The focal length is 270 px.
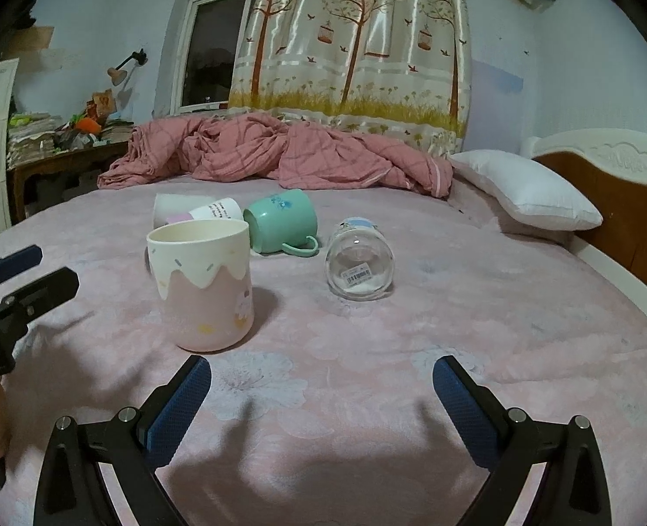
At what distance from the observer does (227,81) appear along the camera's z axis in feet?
4.34

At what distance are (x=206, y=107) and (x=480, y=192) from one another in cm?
156.3

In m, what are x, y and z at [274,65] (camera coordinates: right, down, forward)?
(-0.246, -1.015, 1.085)

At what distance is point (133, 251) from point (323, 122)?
3.696 ft

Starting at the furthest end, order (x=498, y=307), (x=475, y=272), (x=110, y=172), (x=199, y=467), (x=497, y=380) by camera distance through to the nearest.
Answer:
(x=110, y=172) > (x=475, y=272) > (x=498, y=307) > (x=497, y=380) > (x=199, y=467)

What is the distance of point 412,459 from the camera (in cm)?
11.8

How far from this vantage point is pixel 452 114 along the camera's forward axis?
103.0cm

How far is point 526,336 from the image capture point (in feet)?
0.80

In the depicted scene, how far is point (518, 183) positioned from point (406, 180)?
0.53 metres

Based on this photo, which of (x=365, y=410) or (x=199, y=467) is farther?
(x=365, y=410)

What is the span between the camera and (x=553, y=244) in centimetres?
68.3

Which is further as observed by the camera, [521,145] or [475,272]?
[521,145]

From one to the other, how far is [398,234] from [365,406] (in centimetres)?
42.7

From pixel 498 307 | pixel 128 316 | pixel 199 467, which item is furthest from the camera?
pixel 498 307

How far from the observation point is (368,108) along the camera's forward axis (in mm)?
1133

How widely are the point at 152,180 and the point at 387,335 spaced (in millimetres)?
1139

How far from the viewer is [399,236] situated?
0.53m

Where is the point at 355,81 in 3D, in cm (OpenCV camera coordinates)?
(15.5, -88.6, 108.8)

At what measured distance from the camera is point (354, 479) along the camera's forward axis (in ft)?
0.35

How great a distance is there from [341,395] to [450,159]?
1222mm

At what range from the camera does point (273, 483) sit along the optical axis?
0.10 metres

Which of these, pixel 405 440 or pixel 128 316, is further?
pixel 128 316

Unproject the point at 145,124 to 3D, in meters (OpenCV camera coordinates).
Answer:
(-0.781, -0.628, 0.878)
